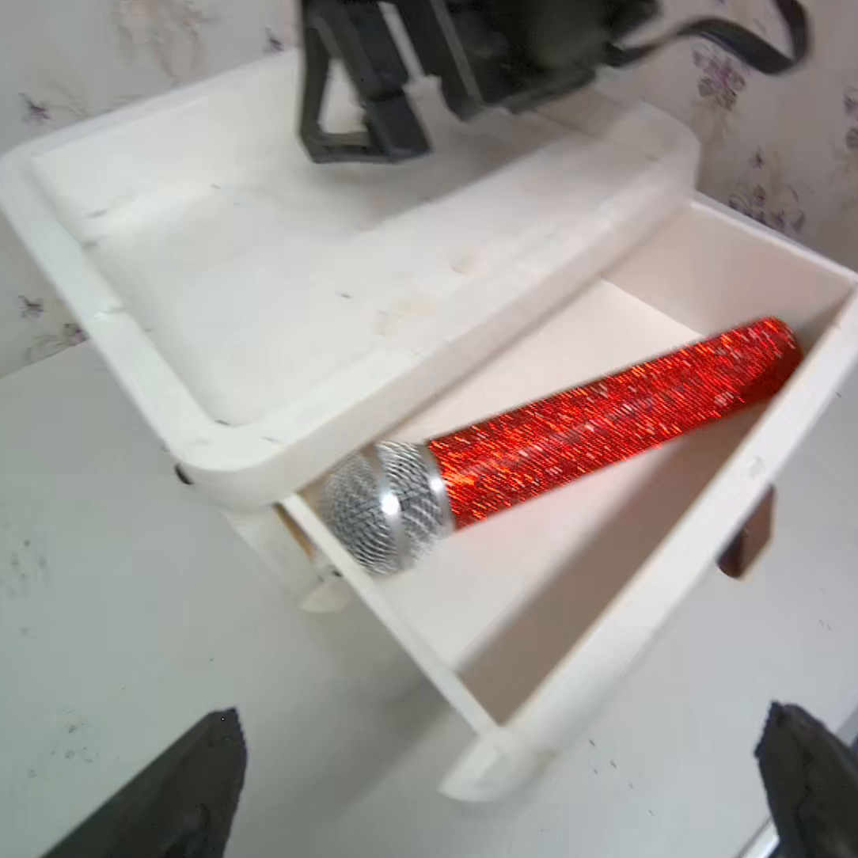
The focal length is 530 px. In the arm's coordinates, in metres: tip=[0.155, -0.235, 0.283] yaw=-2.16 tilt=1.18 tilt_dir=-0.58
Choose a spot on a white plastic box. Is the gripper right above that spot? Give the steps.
White plastic box: at (309, 309)
Where the gripper would land: (508, 790)
Gap right in the image ≈ -0.078 m
Gap up in the image ≈ 0.154 m
Image right, in the arm's axes = (cos(yaw), sin(yaw)) = (cos(-2.16), sin(-2.16)) = (-0.556, -0.831)
Image up, in the arm's axes = (-sin(yaw), cos(yaw)) = (0.831, -0.556)
Move = gap right * image right + gap up * image up = -0.078 * (-0.556, -0.831) + 0.154 * (0.831, -0.556) = (0.171, -0.021) m
Target = tip + move = (0.155, -0.235) + (0.171, -0.021) = (0.326, -0.256) m
Distance to move = sqrt(0.171^2 + (-0.021)^2) = 0.172 m
Lined up (within 0.02 m)? 0.172 >= 0.02, so no
